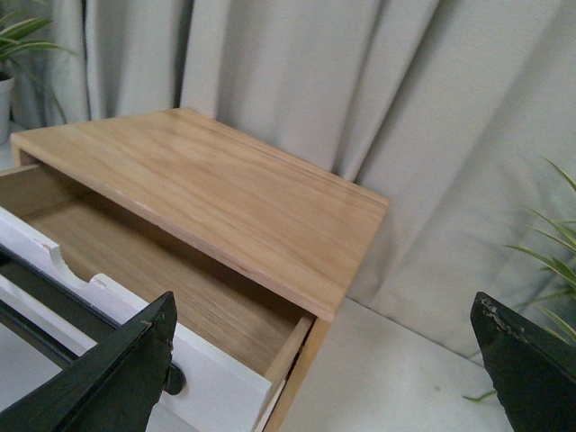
Depth reading at the spot at pixel 458,261, in millimetres?
About 522 mm

Quick one: depth of the spot at pixel 513,364, in millimetres?
About 81 mm

The spot at pixel 531,124 — depth, in millimetres?
About 422 mm

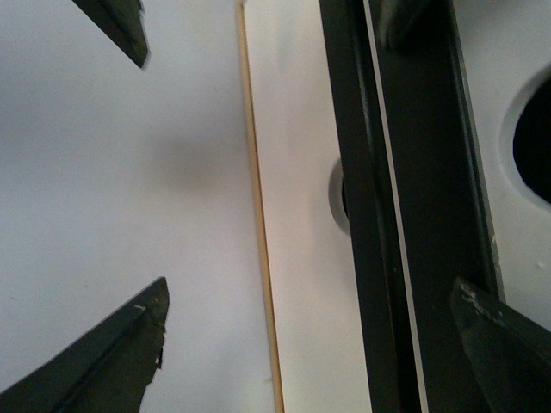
Depth reading at the spot at pixel 349,357, in millimetres?
About 164 mm

Quick one: depth of the spot at pixel 214,38, in millimetres?
About 265 mm

The spot at pixel 168,230 — depth, in millimetres?
About 229 mm

